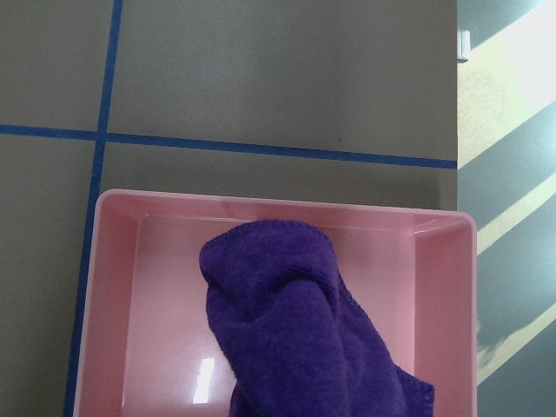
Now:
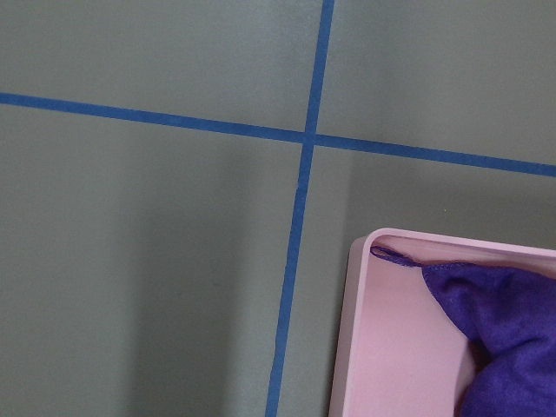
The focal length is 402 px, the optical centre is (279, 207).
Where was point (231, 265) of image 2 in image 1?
[34, 245]
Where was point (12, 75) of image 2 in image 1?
out of view
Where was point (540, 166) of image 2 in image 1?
[290, 150]
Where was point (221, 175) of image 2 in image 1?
[25, 169]
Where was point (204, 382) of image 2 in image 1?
[10, 350]
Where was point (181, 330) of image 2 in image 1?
out of view
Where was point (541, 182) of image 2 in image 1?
[291, 163]
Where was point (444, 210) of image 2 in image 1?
[215, 189]
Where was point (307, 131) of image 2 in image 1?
[100, 131]
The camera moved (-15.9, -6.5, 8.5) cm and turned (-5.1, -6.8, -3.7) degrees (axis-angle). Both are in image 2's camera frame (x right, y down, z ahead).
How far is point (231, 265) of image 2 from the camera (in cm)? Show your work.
Same point in image 1: (34, 245)
Lens distortion: small
With the camera's turn undone = (34, 245) rotated by (5.1, 6.8, 3.7) degrees = (95, 194)
Disparity in x = 95 - 231 = -136 px
Pixels from centre = 95 - 279 = -184 px
Depth = (focal length * move right - pixels from centre * move ahead) / disparity = (402 * (-15.9) - (-184) * 8.5) / (-136) = (-6391.8 - (-1564)) / (-136) = -4827.8 / (-136) = 35.5 cm
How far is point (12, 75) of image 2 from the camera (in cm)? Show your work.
Same point in image 1: out of view, so can't triangulate
Depth ~ 36.4 cm
